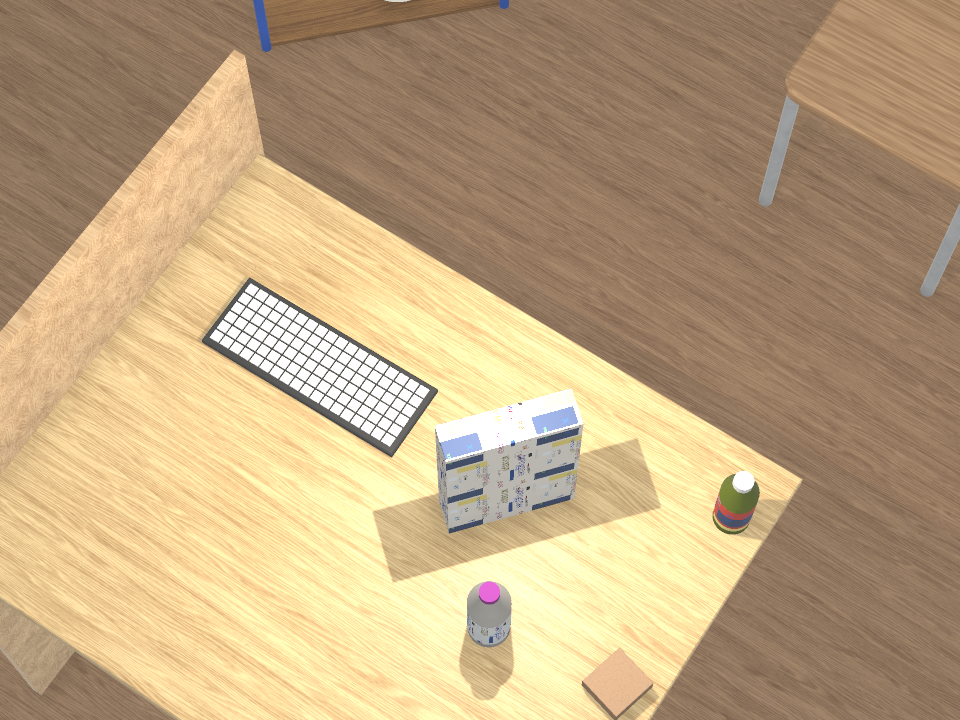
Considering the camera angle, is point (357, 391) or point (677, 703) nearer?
point (357, 391)

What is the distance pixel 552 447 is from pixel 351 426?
1.322 feet

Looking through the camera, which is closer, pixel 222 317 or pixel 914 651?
pixel 222 317

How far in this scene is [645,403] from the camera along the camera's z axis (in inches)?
125.13

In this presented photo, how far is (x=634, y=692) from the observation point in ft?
9.743

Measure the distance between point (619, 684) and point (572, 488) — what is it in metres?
0.302

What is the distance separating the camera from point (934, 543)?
12.989ft

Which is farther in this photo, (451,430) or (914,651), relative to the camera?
(914,651)

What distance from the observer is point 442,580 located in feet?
10.055

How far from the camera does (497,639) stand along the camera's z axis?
299.3cm

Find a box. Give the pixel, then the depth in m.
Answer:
(508, 460), 2.876 m

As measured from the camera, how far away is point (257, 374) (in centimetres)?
318.7

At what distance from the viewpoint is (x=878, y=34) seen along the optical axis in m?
3.878

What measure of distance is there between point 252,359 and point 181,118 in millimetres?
396

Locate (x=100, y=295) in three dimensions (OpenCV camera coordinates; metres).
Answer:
(-0.575, -0.098, 3.100)

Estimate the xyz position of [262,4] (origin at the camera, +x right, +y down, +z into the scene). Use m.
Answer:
(-0.451, -0.737, 4.238)

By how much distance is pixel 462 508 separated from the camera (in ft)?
9.861

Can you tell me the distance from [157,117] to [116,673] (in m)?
1.652

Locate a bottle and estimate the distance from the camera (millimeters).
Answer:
(489, 614), 2900 millimeters
